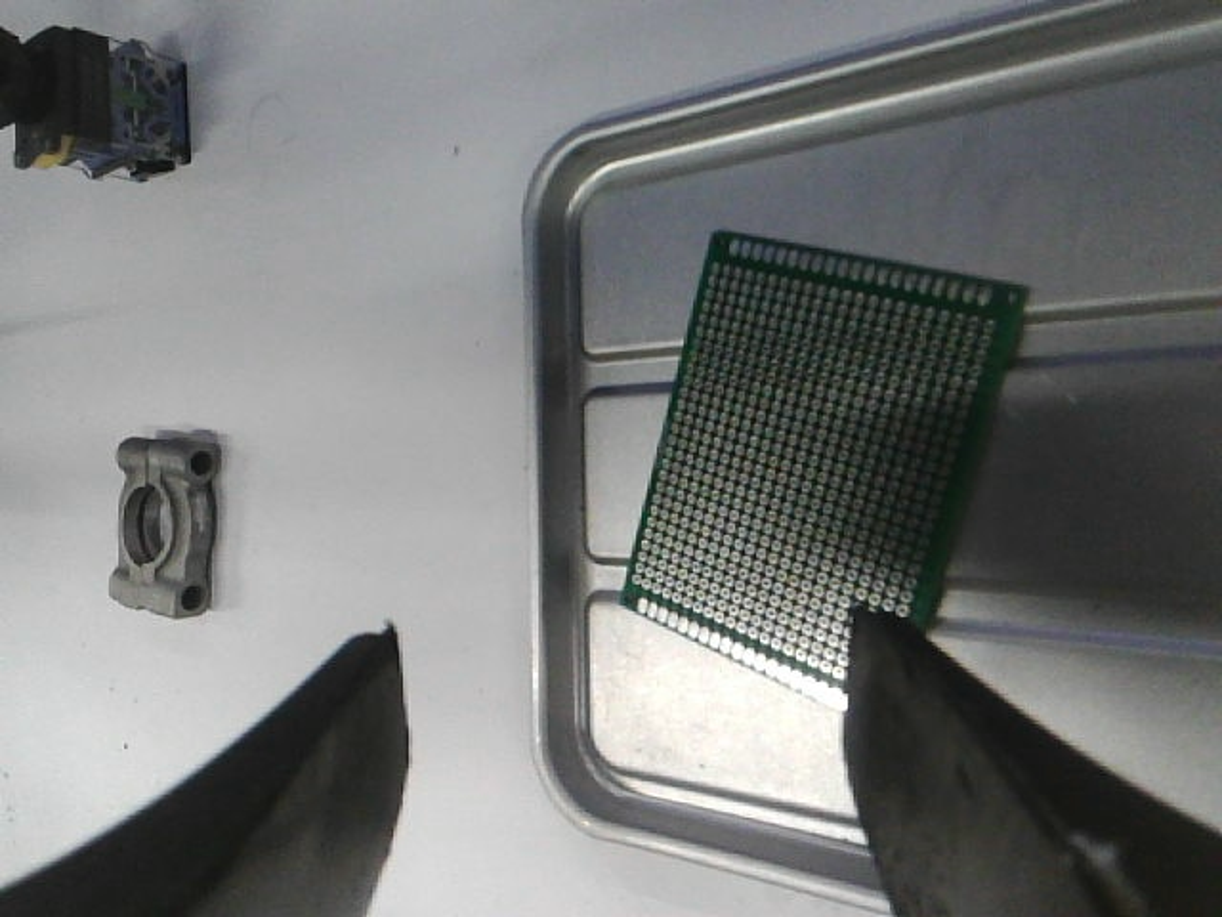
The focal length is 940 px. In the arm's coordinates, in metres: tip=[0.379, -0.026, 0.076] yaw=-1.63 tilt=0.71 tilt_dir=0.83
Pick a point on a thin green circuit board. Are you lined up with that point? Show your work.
Thin green circuit board: at (837, 386)
Where the gripper would land if it went straight down: (834, 624)
Gap right in the picture ≈ 0.002 m
Gap up in the picture ≈ 0.043 m
Picture right, in the arm's axes = (cos(yaw), sin(yaw)) = (cos(-1.63), sin(-1.63)) = (-0.059, -0.998)
Picture up, in the arm's axes = (-sin(yaw), cos(yaw)) = (0.998, -0.059)
Move = gap right × picture right + gap up × picture up = 0.002 × (-0.059, -0.998) + 0.043 × (0.998, -0.059) = (0.043, -0.005) m
Target = tip + move = (0.379, -0.026) + (0.043, -0.005) = (0.422, -0.031) m
Distance to move = √(0.043² + (-0.005)²) = 0.043 m
Lined up (within 0.02 m)? 0.043 ≥ 0.02, so no
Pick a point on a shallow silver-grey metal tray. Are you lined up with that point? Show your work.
Shallow silver-grey metal tray: at (1037, 148)
Where the gripper would land if it went straight down: (834, 624)
Gap right in the picture ≈ 0.038 m
Gap up in the picture ≈ 0.079 m
Picture right, in the arm's axes = (cos(yaw), sin(yaw)) = (cos(-1.63), sin(-1.63)) = (-0.059, -0.998)
Picture up, in the arm's axes = (-sin(yaw), cos(yaw)) = (0.998, -0.059)
Move = gap right × picture right + gap up × picture up = 0.038 × (-0.059, -0.998) + 0.079 × (0.998, -0.059) = (0.077, -0.043) m
Target = tip + move = (0.379, -0.026) + (0.077, -0.043) = (0.456, -0.069) m
Distance to move = √(0.077² + (-0.043)²) = 0.088 m
Lined up (within 0.02 m)? 0.088 ≥ 0.02, so no
